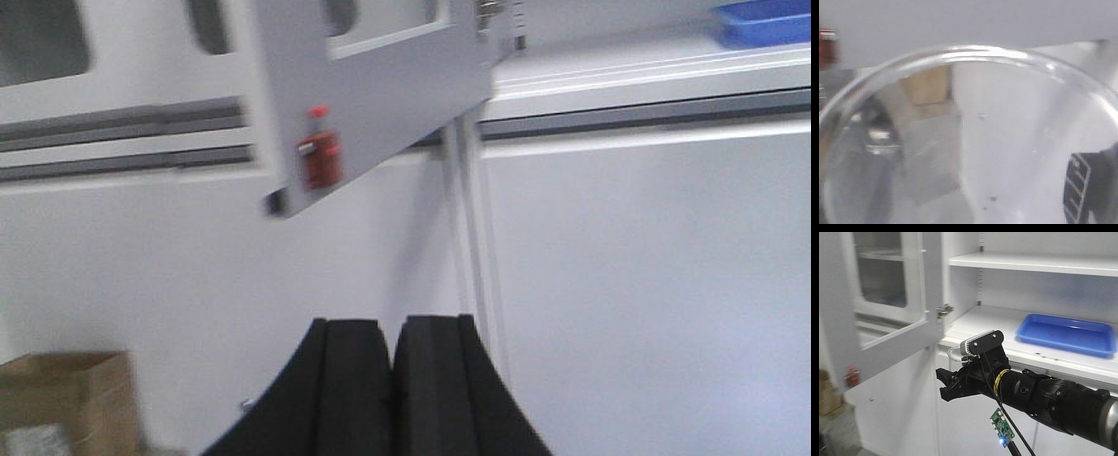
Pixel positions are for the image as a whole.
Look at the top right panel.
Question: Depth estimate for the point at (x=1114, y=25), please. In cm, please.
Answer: 42.5

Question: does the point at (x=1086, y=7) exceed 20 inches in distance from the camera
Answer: no

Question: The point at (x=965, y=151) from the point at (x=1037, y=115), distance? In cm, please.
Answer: 2.6

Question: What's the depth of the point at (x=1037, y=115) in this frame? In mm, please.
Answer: 106

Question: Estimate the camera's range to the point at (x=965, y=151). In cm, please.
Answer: 12.0

